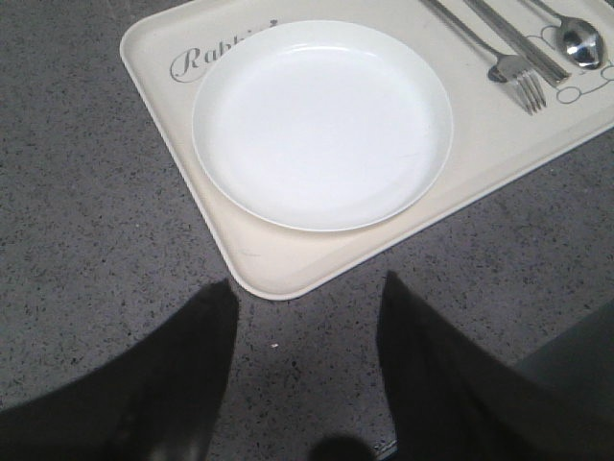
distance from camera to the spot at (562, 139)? 34.9 centimetres
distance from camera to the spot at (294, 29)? 37.7 centimetres
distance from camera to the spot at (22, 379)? 27.3 centimetres
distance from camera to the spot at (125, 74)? 37.9 centimetres
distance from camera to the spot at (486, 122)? 35.7 centimetres
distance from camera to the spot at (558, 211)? 32.3 centimetres
